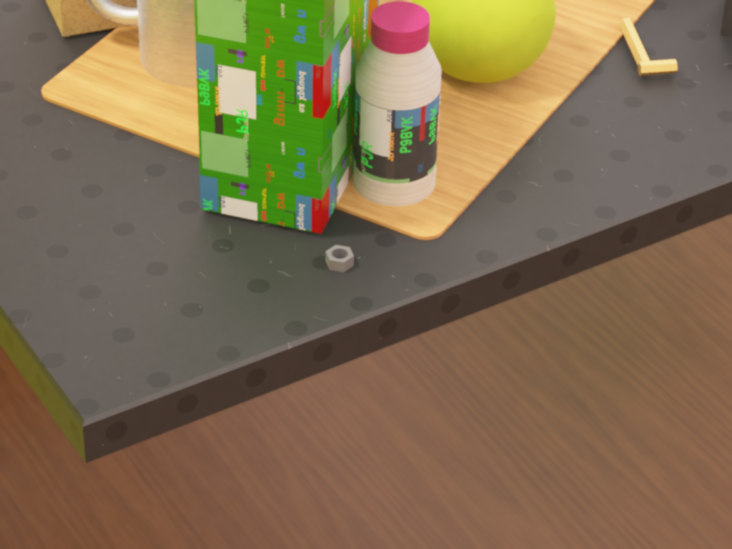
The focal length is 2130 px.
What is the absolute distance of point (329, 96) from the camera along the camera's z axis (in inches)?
42.06

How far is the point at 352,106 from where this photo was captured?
1119 millimetres

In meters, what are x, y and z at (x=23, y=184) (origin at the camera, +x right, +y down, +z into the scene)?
(-0.184, -0.049, 1.142)

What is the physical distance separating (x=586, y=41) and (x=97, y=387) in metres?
0.404

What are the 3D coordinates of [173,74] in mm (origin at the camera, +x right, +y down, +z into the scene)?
(-110, -114, 1210)

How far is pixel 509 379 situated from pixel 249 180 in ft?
3.709

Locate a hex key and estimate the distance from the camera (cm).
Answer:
(641, 54), 123.7 cm

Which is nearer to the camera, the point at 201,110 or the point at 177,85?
the point at 201,110

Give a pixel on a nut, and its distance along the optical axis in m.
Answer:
(339, 258), 1.098 m

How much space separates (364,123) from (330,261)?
0.251ft

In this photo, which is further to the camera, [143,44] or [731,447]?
[731,447]

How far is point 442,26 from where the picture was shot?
118.1 centimetres

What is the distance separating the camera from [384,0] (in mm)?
1291

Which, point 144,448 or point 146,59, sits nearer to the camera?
point 146,59

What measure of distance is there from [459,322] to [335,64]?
1219 millimetres

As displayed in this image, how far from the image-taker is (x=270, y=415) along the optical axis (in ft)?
7.056

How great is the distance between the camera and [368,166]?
3.676 ft

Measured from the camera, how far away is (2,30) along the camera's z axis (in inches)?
49.57

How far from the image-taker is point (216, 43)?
1.055 m
